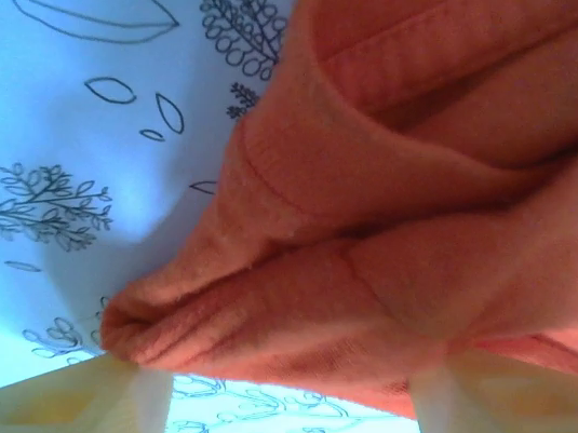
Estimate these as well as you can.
Seen from the camera, pixel column 158, row 346 lies at a depth of 8 cm.
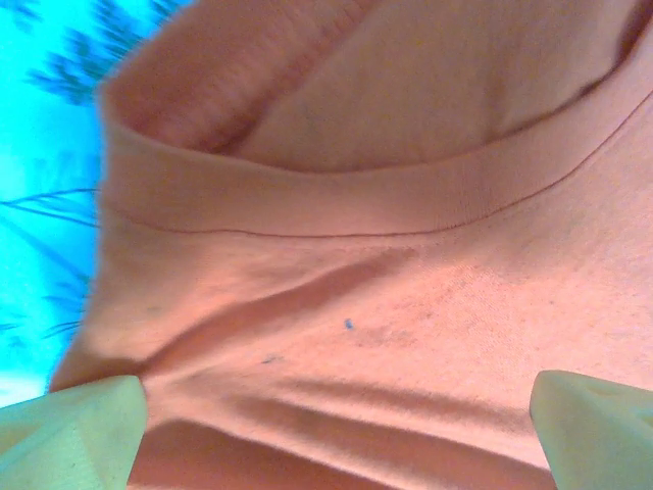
Seen from the camera, pixel column 487, row 229 lies at a depth of 11 cm.
